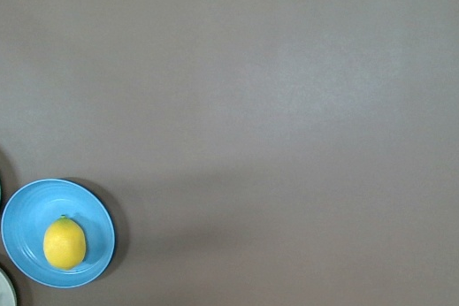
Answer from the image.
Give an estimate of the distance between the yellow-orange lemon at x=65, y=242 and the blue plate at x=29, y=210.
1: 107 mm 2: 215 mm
1
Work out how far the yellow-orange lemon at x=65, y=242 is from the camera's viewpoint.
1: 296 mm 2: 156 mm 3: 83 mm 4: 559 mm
4
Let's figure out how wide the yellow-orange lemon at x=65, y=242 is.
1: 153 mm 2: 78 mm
2
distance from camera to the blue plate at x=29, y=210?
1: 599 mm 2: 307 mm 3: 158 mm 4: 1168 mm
1
